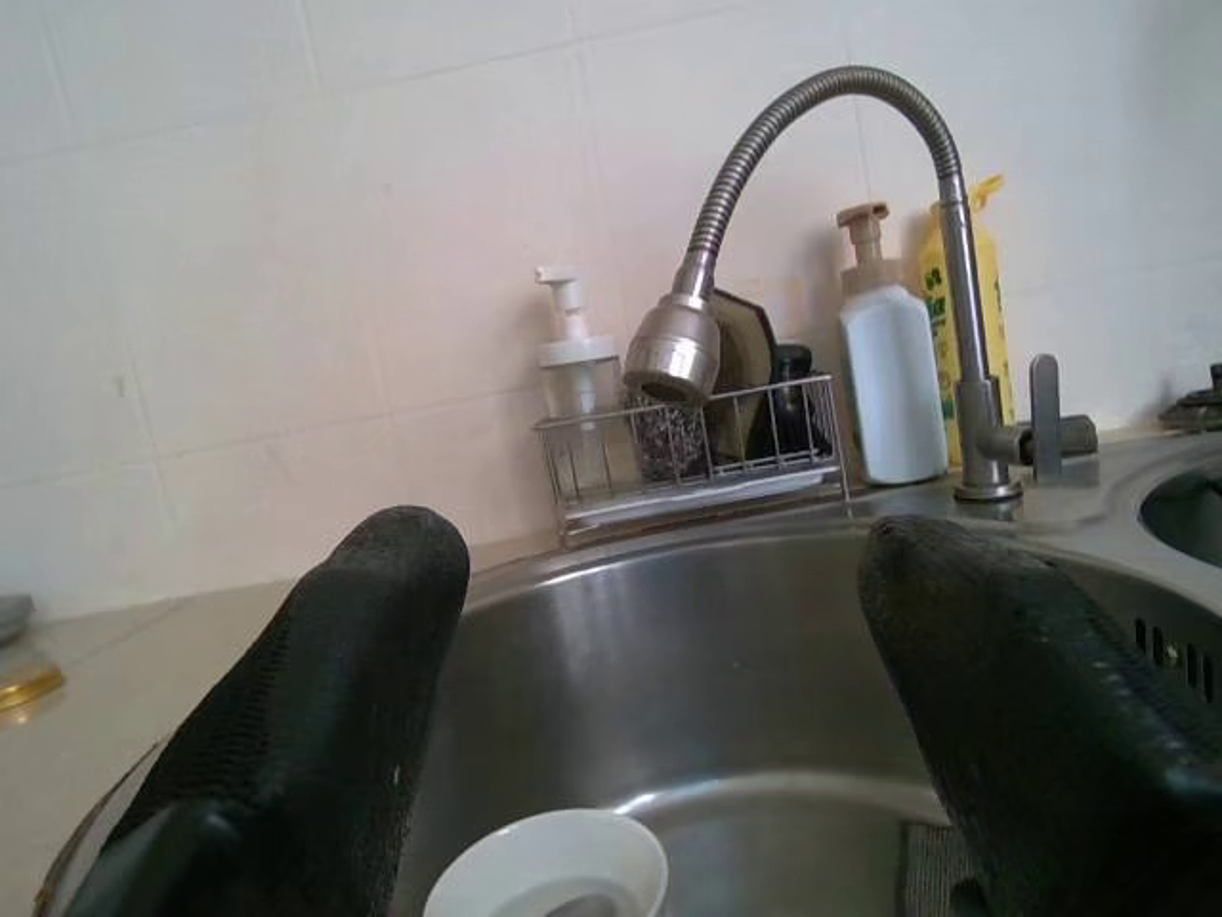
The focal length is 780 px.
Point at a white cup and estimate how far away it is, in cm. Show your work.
Position in the image: (548, 860)
Opposite edges: (451, 863), (667, 863)
Span in pixels = 667 - 451 = 216 px
Physical span ≈ 11.0 cm
Distance = focal length · physical span / span in pixels = 780 · 11.0 / 216 = 39.7 cm
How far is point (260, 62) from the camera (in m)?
0.556
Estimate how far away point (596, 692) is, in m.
0.475
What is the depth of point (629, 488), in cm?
53.5
